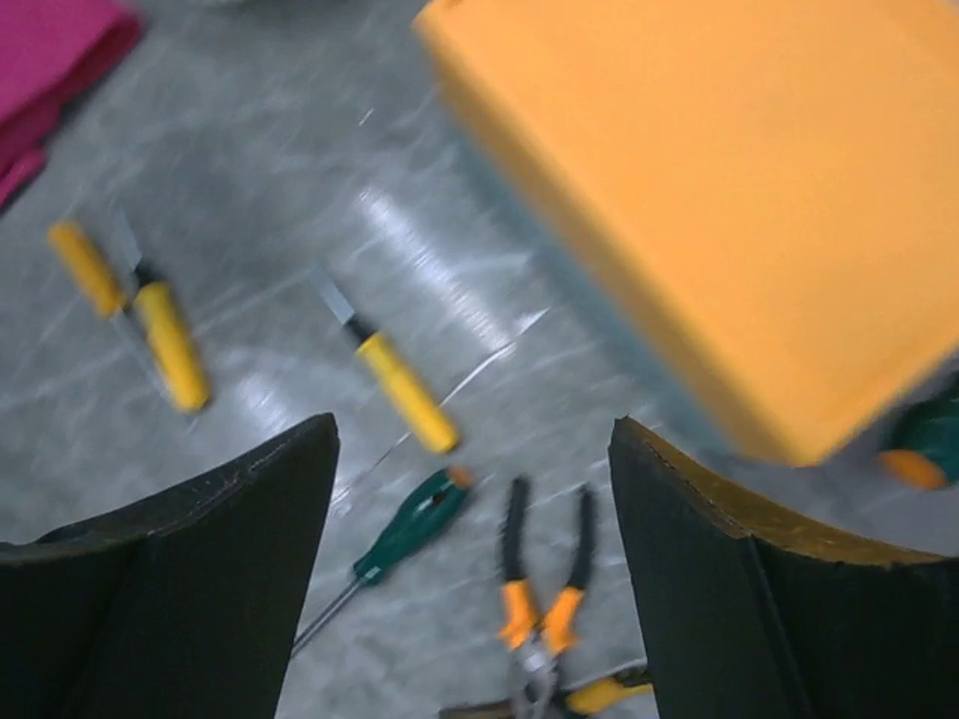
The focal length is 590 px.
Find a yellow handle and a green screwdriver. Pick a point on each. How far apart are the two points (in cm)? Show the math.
Yellow handle: at (430, 426), depth: about 34.8 cm
Green screwdriver: at (435, 502), depth: about 33.4 cm
Difference across the image: about 4.2 cm
Depth difference = 34.8 - 33.4 = 1.4 cm
Total distance = sqrt(difference across the image^2 + depth difference^2) = sqrt(4.2^2 + 1.4^2) = 4.4 cm
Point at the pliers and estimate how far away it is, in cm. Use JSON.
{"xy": [534, 640], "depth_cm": 33.1}
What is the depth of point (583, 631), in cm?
34.4
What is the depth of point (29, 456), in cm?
38.0
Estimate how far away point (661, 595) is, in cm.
10.4
